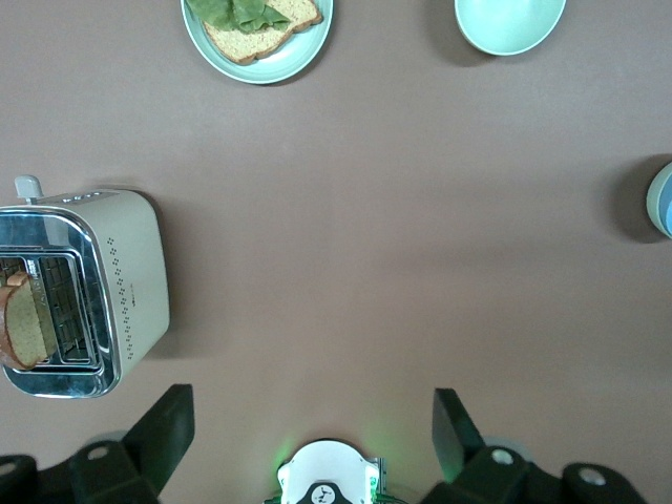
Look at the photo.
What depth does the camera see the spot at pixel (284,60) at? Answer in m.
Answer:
Roughly 0.560 m
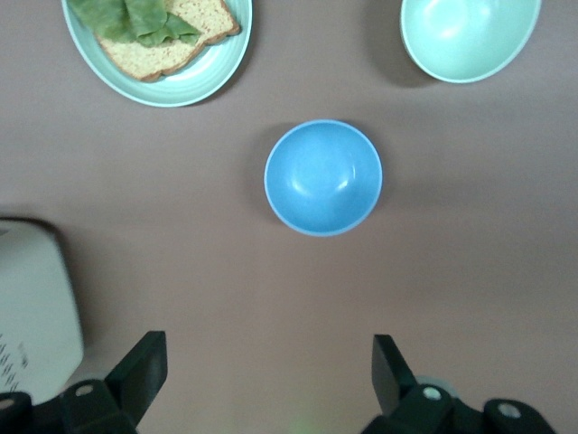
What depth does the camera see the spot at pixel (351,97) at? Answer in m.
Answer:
Roughly 0.424 m
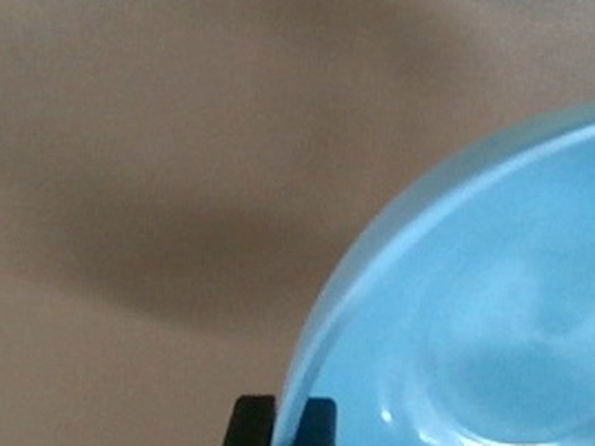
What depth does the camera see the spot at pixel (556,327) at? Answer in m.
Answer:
Roughly 0.191 m
